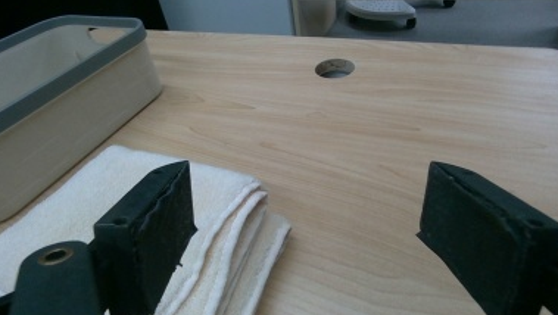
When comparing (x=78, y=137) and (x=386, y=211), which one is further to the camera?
(x=78, y=137)

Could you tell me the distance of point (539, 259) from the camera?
61 mm

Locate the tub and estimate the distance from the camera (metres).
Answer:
(47, 108), 0.291 metres

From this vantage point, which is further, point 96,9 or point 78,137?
point 96,9

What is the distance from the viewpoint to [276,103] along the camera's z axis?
36.4 cm

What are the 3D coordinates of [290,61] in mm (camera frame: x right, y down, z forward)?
(16, -131, 436)

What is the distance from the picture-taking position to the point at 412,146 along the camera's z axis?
0.284m

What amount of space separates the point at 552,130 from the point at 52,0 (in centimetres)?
138.3

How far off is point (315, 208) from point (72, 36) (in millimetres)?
435

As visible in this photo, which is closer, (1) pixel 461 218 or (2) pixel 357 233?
(1) pixel 461 218

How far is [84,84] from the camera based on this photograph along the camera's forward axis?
0.318m

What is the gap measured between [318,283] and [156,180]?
6.14 inches

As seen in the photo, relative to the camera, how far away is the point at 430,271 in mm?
202

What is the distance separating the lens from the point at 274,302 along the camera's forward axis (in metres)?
0.203

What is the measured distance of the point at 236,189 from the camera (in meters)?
0.205

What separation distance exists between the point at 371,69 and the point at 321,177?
18.5 cm

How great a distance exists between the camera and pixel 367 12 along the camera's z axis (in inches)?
67.94

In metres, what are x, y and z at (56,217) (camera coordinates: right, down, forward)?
(-0.143, 0.038, 0.205)
